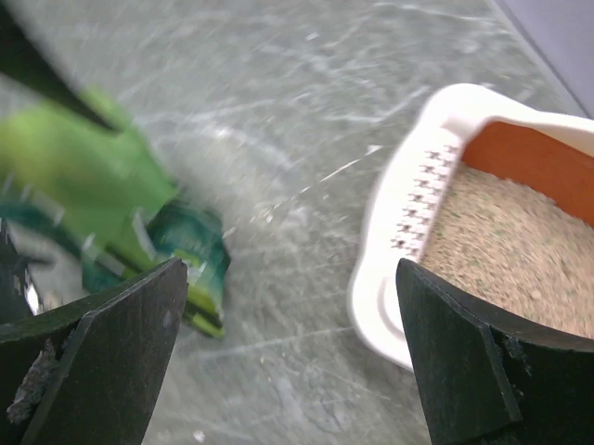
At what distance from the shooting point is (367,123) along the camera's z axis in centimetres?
47.4

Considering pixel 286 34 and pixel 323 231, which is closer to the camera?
pixel 323 231

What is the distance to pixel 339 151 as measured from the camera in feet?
1.512

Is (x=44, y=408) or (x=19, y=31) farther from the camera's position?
(x=19, y=31)

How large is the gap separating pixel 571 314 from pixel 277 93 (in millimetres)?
455

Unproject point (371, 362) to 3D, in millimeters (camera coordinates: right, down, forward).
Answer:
(77, 161, 412)

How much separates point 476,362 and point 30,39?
229 millimetres

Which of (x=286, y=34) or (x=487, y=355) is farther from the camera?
(x=286, y=34)

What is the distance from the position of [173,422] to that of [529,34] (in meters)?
0.694

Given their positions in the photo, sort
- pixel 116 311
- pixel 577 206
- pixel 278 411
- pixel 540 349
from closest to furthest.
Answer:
pixel 540 349 → pixel 116 311 → pixel 278 411 → pixel 577 206

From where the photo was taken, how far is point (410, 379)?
41.3cm

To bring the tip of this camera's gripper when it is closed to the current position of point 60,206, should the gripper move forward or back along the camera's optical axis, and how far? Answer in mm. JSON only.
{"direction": "forward", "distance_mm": 75}

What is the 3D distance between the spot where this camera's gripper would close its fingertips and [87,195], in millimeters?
167

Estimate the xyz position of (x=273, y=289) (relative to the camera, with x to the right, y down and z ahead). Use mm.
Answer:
(-35, 79, 417)

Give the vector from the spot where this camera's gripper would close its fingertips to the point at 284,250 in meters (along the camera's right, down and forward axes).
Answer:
(-0.017, 0.017, 0.278)

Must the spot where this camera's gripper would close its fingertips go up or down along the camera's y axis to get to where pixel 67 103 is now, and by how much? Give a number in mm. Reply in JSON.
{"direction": "up", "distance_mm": 86}

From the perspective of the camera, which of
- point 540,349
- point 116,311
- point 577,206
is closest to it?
point 540,349

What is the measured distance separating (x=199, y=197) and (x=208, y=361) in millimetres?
183

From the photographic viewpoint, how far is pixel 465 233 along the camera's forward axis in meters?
0.429

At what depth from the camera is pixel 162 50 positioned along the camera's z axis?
18.19 inches

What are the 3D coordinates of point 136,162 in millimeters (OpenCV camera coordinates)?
(-124, -43, 270)

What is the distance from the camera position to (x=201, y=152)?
44.0 cm

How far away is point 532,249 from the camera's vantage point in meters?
0.433

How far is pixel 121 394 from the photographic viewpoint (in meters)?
0.097

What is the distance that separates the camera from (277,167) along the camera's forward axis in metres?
0.447

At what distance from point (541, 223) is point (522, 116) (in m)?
0.163

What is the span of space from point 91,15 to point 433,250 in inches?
20.49
